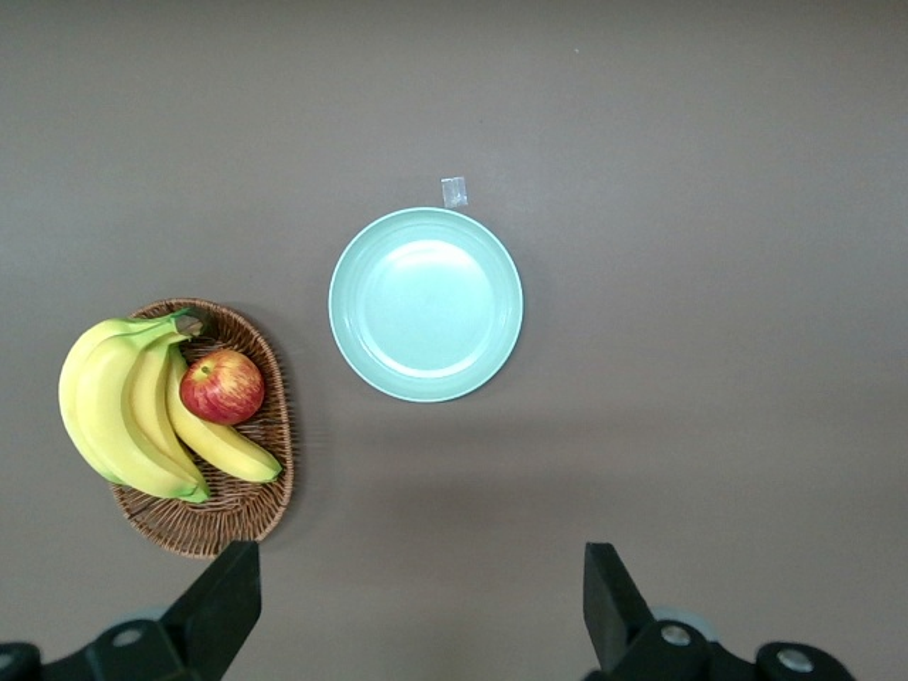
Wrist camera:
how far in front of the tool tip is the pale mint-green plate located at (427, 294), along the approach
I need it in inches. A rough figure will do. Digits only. 16
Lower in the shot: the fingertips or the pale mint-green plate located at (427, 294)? the fingertips
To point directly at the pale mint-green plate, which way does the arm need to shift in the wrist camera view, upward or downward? up
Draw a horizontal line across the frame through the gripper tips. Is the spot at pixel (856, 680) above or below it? below
